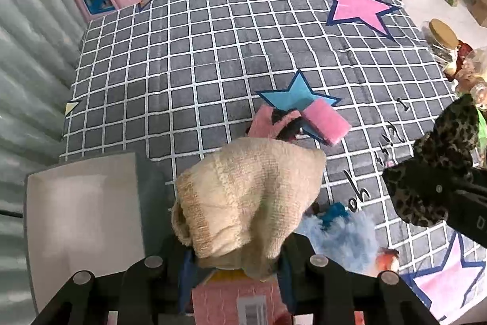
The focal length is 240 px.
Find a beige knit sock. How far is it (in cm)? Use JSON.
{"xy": [245, 197], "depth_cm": 8.8}
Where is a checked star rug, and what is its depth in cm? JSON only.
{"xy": [201, 74], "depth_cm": 38.7}
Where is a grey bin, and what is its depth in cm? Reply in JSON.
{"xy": [83, 201], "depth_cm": 24.3}
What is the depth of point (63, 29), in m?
0.893
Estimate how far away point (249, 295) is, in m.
0.159
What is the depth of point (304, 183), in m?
0.098
